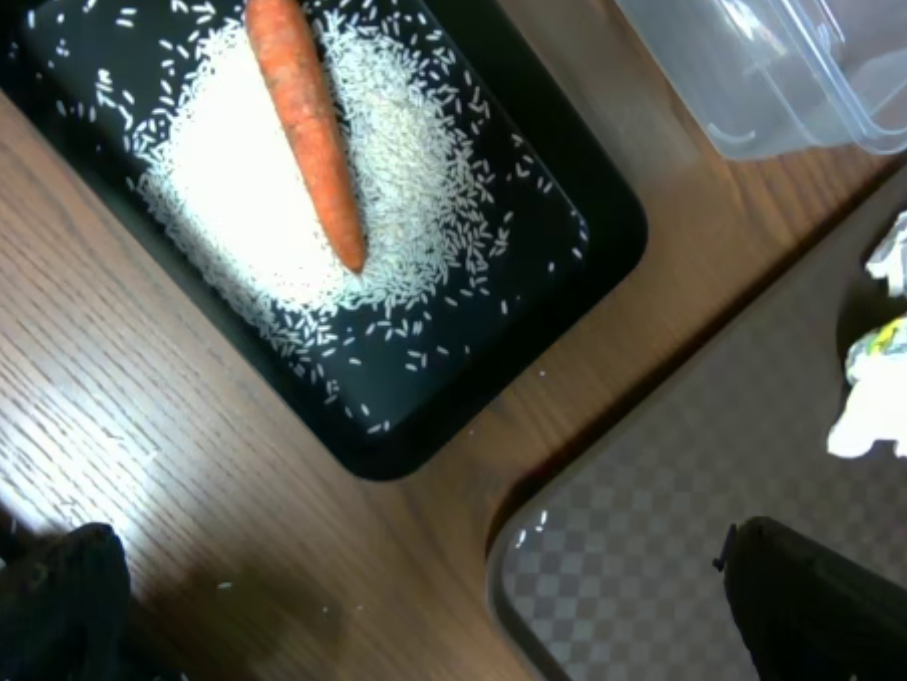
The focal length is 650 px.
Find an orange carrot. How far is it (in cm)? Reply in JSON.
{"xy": [281, 39], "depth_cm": 28.0}
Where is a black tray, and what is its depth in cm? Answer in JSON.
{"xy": [584, 215], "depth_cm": 34.2}
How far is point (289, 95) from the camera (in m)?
0.285
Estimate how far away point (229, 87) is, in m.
0.298
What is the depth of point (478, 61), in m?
0.324
